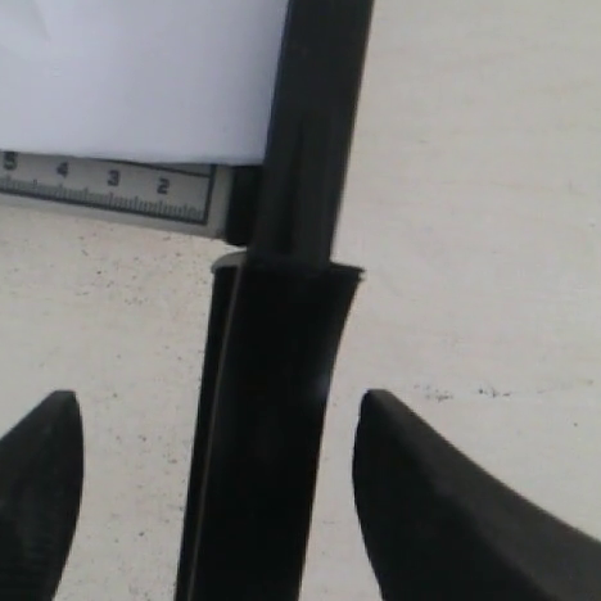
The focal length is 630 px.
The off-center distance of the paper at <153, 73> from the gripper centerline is 0.013 m left.
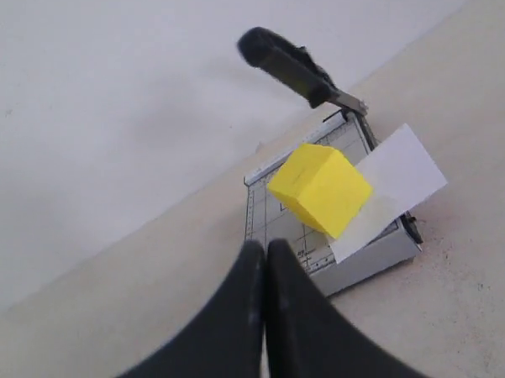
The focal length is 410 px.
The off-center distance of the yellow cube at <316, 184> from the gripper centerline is 0.047 m right.
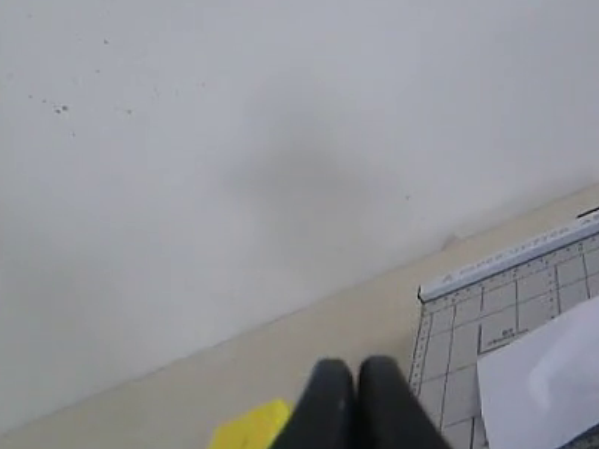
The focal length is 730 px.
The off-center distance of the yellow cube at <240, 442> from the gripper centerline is 0.079 m left.
